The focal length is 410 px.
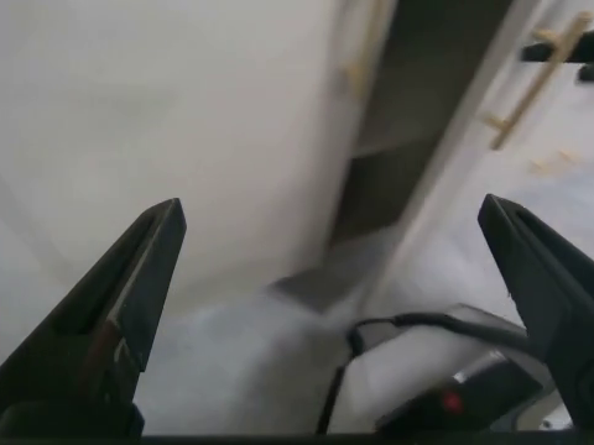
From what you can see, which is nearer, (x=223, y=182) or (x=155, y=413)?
(x=223, y=182)

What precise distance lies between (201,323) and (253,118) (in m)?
0.542

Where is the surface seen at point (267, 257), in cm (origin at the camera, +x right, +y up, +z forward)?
(-5.2, -6.3, 72.0)

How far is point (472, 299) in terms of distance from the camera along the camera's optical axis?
95.2 centimetres

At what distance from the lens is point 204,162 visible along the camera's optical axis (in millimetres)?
435

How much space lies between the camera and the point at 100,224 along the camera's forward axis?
45.1 centimetres

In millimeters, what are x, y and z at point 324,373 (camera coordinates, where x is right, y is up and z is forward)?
(56, -305, 807)

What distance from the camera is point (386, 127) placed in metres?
0.535

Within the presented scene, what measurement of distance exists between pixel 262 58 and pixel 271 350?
2.017 ft

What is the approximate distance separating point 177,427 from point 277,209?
44.9cm

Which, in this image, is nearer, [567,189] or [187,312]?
[187,312]

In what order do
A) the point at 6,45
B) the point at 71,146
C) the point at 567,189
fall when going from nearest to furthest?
the point at 6,45 → the point at 71,146 → the point at 567,189

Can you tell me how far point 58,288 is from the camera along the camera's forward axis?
51.4 centimetres

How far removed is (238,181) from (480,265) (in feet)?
2.488

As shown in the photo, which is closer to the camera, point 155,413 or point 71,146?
point 71,146

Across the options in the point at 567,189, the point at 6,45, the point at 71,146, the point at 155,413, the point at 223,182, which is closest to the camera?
the point at 6,45

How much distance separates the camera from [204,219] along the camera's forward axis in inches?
20.83

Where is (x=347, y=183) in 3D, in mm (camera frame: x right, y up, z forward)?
(76, 60, 617)

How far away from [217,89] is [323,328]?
2.026ft

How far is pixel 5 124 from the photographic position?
305mm

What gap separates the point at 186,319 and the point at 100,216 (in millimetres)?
417

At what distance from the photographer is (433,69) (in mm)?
475

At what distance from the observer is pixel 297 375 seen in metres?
0.798
